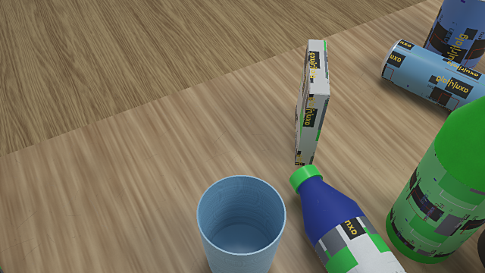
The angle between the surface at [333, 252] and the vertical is 35 deg.
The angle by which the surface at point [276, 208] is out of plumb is 3 deg.
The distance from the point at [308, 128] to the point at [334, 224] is 3.9 in.
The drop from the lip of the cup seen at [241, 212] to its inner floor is 3.0 in.
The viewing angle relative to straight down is 40 deg.
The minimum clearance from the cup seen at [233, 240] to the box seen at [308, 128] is 3.3 in.
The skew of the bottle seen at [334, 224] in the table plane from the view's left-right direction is 66 deg.
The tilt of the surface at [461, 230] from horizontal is 90 deg.
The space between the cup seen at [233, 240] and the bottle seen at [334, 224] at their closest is 1.1 in.
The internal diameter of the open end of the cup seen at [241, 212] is 2.6 in.
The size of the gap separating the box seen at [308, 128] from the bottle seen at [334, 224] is 0.9 in.
